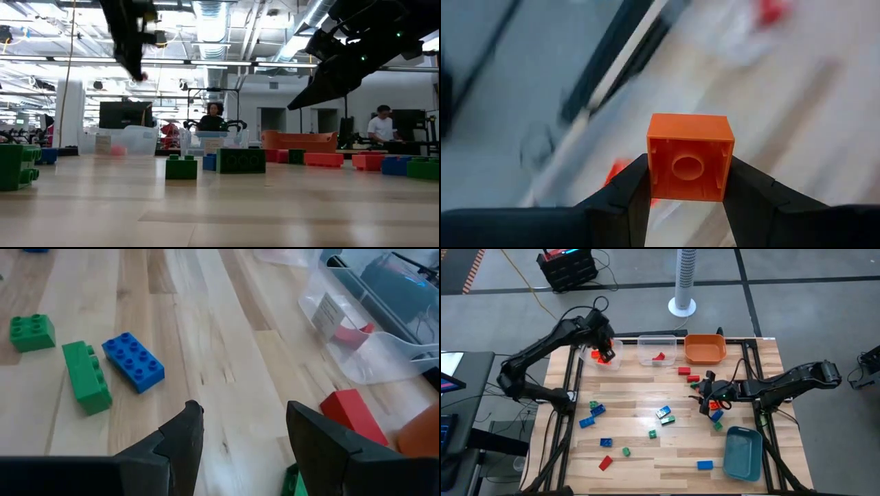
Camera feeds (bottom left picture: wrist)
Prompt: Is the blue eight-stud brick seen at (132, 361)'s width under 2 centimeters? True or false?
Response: False

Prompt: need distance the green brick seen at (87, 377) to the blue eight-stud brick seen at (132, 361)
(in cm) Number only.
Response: 4.3

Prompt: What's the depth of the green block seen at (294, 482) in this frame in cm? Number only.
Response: 18.2

